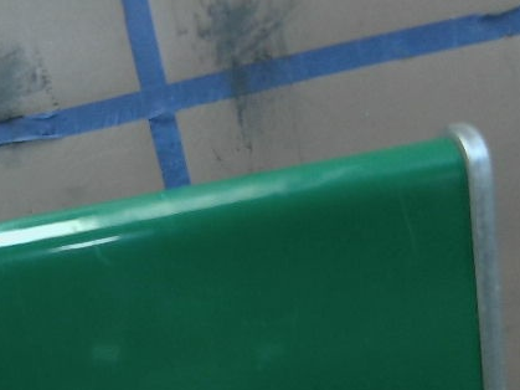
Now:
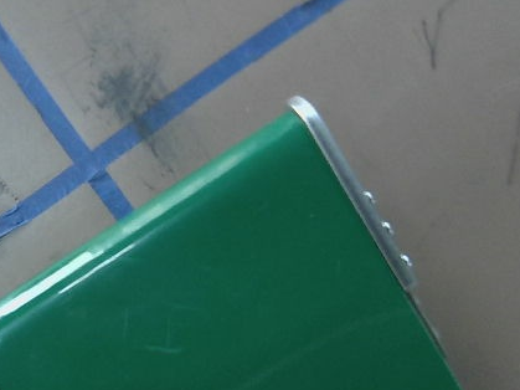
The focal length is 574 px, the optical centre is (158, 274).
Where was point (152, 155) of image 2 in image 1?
[235, 120]
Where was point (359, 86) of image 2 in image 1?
[502, 139]
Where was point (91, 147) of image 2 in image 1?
[169, 79]
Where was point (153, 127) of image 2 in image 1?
[250, 87]
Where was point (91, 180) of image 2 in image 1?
[152, 119]
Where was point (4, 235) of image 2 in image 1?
[24, 141]
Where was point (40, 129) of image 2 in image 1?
[117, 32]
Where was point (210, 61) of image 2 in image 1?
[350, 37]
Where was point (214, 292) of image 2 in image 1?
[265, 320]
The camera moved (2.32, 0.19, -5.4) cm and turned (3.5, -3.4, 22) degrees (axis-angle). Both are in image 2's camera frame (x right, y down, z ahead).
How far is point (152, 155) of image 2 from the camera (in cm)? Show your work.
In image 1: (235, 120)
Lens distortion: small
Corrected for the turn = (235, 120) rotated by (-3.5, 3.4, -22) degrees = (211, 132)
Parallax in x = 211 − 152 = 59 px
Pixels from centre = 211 − 158 = 53 px
Depth = (focal length × move right − pixels from centre × move ahead) ÷ parallax = (574 × 2.32 − 53 × (-5.4)) ÷ 59 = (1331.68 − (-286.2)) ÷ 59 = 1617.88 ÷ 59 = 27.4 cm
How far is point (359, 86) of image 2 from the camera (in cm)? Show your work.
In image 1: (502, 139)
Lens distortion: small
Corrected for the turn = (502, 139) rotated by (-3.5, 3.4, -22) degrees = (471, 44)
Parallax in x = 471 − 359 = 112 px
Pixels from centre = 471 − 158 = 313 px
Depth = (focal length × move right − pixels from centre × move ahead) ÷ parallax = (574 × 2.32 − 313 × (-5.4)) ÷ 112 = (1331.68 − (-1690.2)) ÷ 112 = 3021.88 ÷ 112 = 27.0 cm
